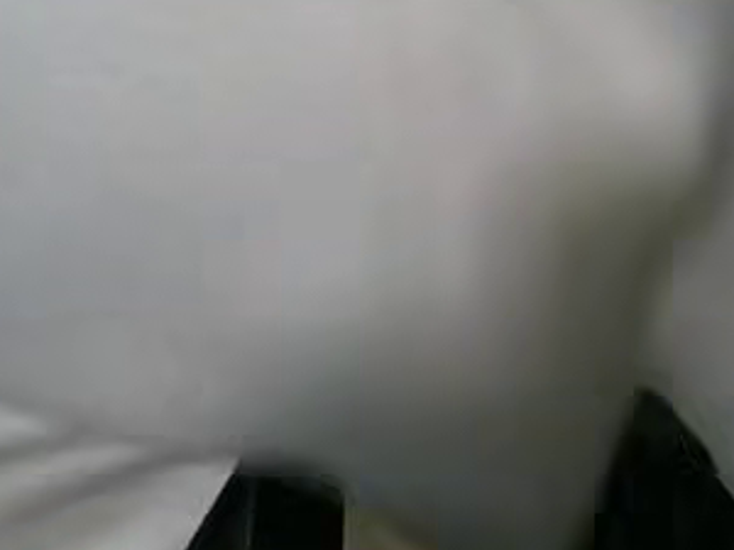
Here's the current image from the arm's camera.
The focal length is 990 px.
the spot at pixel column 495, row 529 z-depth	7.8 centimetres
the spot at pixel column 253, row 490 depth estimate	8.0 centimetres
depth reading for the spot at pixel column 583, row 492	7.9 centimetres
the spot at pixel column 500, row 546 depth (from camera)	7.8 centimetres
